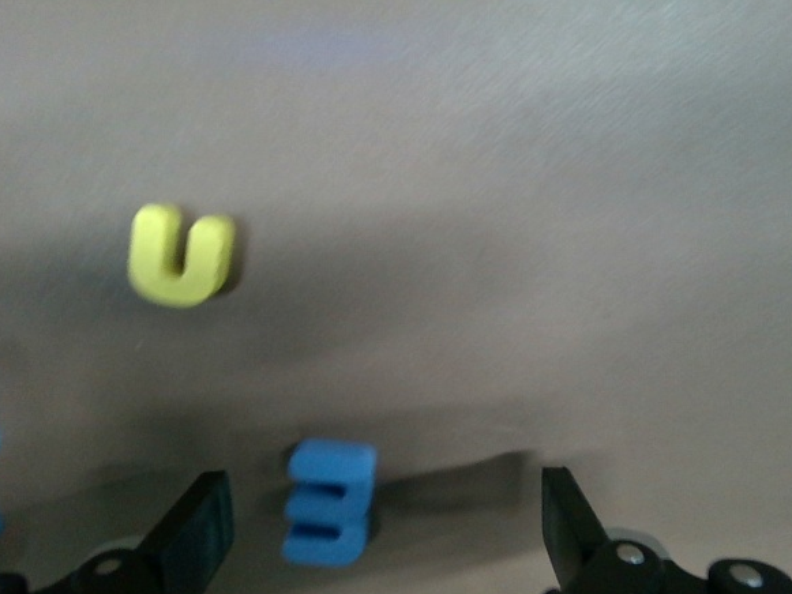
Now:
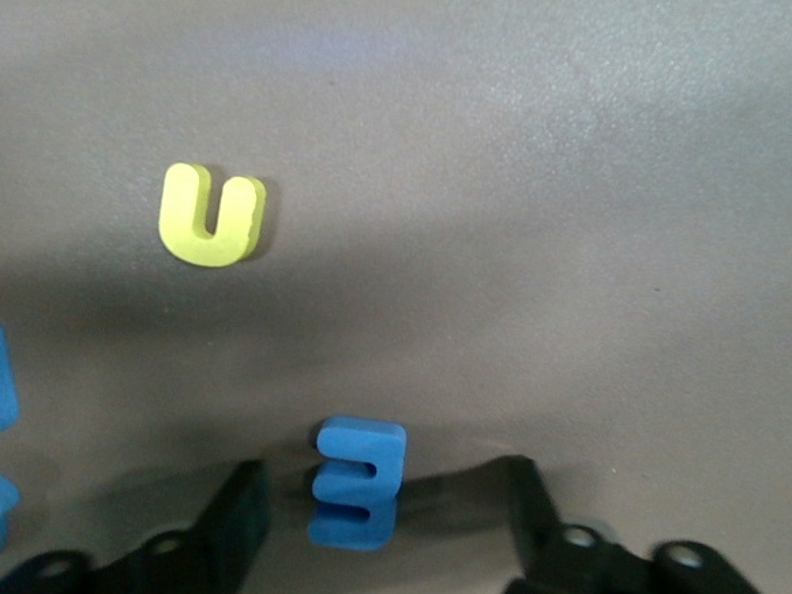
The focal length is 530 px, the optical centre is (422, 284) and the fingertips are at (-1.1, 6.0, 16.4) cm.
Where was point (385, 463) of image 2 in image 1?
[354, 485]
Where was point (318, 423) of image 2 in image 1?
[291, 440]
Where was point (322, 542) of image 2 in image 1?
[294, 559]
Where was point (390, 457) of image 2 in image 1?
[359, 479]
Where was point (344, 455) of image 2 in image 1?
[312, 480]
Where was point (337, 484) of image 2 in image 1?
[306, 507]
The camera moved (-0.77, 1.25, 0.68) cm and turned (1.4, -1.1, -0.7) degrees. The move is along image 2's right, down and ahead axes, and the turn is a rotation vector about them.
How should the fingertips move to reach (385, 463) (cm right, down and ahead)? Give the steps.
Match in image 1: (354, 485)
Lens distortion: small
Corrected for the turn = (354, 485) rotated by (-1.4, 1.1, 0.7) degrees = (361, 499)
Disparity in y = 499 − 463 = 36 px
Pixels from centre = 499 − 284 = 215 px
Depth = (focal length × move down − pixels from centre × move ahead) / disparity = (530 × 1.25 − 215 × 0.68) / 36 = (662.5 − 146.2) / 36 = 516.3 / 36 = 14.3 cm
Right of the camera = (x − centre x) × depth / focal length = (385 − 422) × 14.3 / 530 = -1.0 cm
Down from the camera = (y − centre y) × depth / focal length = (463 − 284) × 14.3 / 530 = 4.8 cm
From the fingertips = (right, down, depth) − fingertips = (-1.0, 4.8, 14.3) − (-1.1, 6.0, 16.4) = (0.1, -1.2, -2.1) cm
Would the fingertips close on that exact spot? maybe
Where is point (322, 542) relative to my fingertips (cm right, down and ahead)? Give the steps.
Match in image 1: (294, 559)
Lens distortion: small
Corrected for the turn = (294, 559) rotated by (-1.4, 1.1, 0.7) degrees = (300, 573)
Disparity in y = 573 − 542 = 31 px
Pixels from centre = 573 − 284 = 289 px
Depth = (focal length × move down − pixels from centre × move ahead) / disparity = (530 × 1.25 − 289 × 0.68) / 31 = (662.5 − 196.52) / 31 = 465.98 / 31 = 15.0 cm
Right of the camera = (x − centre x) × depth / focal length = (322 − 422) × 15.0 / 530 = -2.8 cm
Down from the camera = (y − centre y) × depth / focal length = (542 − 284) × 15.0 / 530 = 7.3 cm
From the fingertips = (right, down, depth) − fingertips = (-2.8, 7.3, 15.0) − (-1.1, 6.0, 16.4) = (-1.7, 1.3, -1.4) cm
Would the fingertips close on that exact spot? maybe
